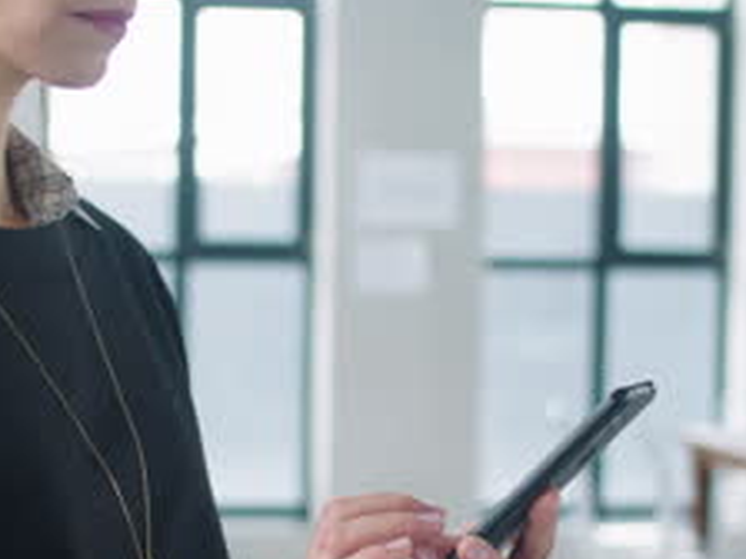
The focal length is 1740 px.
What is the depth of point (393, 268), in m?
7.555
